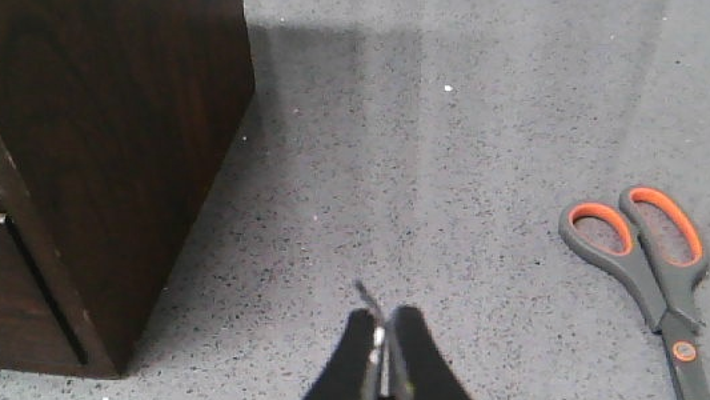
Q1. In the picture, is moving to the scissors at (661, 283) from the centre a move towards or away from the right edge? Return JSON.
A1. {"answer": "towards"}

Q2. To bring the scissors at (661, 283) to the middle of the view, should the image content be dragged right or left? Return JSON.
A2. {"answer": "left"}

